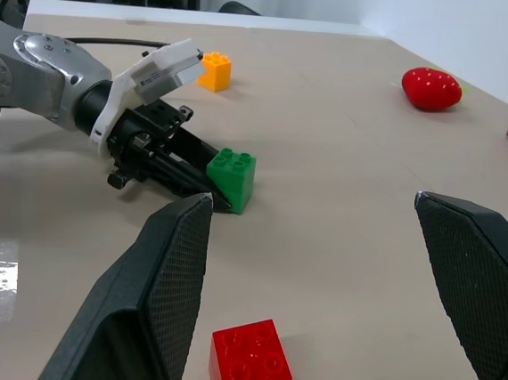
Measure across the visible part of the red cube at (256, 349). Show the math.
Real size ≈ 3.2 cm
Edges: (211, 349), (282, 349)
Apparent size = 282 - 211 = 71 px
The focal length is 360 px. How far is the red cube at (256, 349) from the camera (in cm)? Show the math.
Depth = focal length * real size / apparent size = 360 * 3.2 / 71 = 16.2 cm
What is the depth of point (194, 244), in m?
0.09
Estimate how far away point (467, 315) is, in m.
0.08
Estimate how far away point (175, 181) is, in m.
0.26
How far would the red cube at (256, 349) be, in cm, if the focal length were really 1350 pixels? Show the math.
Depth = focal length * real size / apparent size = 1350 * 3.2 / 71 = 60.8 cm
